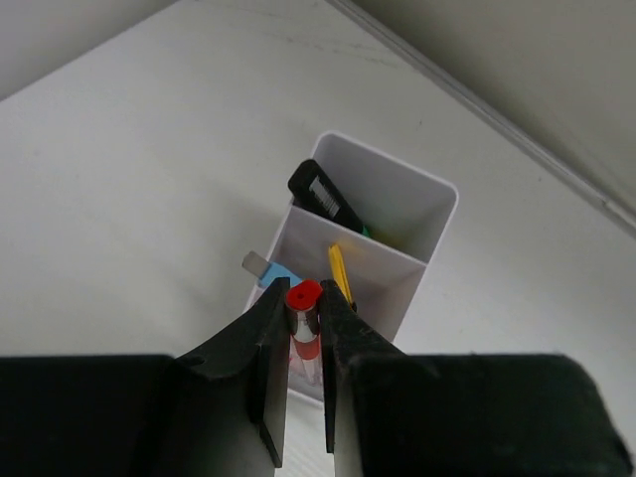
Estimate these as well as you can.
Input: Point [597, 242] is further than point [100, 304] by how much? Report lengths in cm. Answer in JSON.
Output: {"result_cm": 12.0}
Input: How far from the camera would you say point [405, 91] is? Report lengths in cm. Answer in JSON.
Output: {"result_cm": 44.8}
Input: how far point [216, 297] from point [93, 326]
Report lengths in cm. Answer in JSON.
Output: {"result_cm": 9.4}
